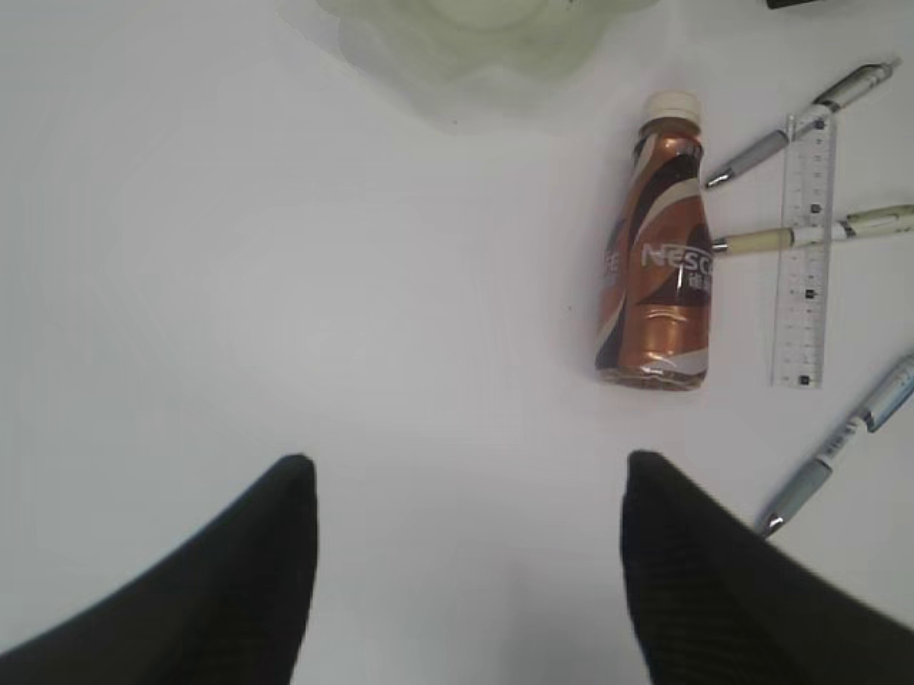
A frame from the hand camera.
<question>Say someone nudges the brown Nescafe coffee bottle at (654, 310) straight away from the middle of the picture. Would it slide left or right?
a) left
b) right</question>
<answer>b) right</answer>
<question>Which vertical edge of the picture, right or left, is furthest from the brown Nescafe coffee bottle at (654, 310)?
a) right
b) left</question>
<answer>b) left</answer>
